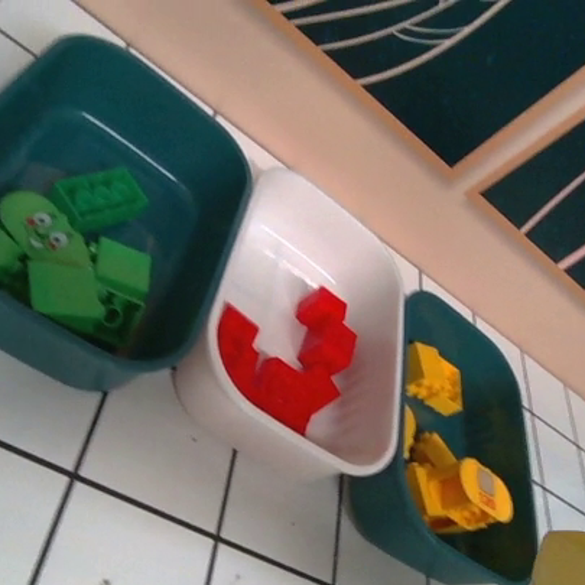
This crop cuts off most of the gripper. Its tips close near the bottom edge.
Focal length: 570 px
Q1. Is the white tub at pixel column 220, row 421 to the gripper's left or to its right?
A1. left

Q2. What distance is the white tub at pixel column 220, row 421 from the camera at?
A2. 14.5 in

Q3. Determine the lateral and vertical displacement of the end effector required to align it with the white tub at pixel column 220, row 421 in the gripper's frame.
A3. 0.8 in left and 5.2 in down

